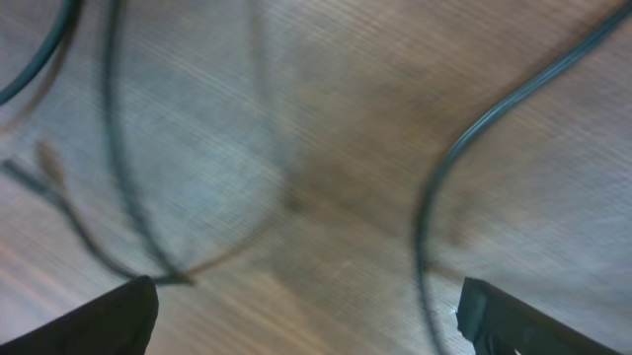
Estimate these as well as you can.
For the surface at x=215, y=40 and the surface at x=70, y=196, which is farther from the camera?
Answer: The surface at x=70, y=196.
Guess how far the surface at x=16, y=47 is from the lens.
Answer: Approx. 0.136 m.
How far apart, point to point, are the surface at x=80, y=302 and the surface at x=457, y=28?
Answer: Approx. 0.234 m.
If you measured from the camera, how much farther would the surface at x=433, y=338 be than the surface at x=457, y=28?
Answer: Approx. 0.036 m.
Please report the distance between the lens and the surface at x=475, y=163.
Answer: Approx. 0.098 m.
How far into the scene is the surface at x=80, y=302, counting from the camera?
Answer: Approx. 0.188 m.
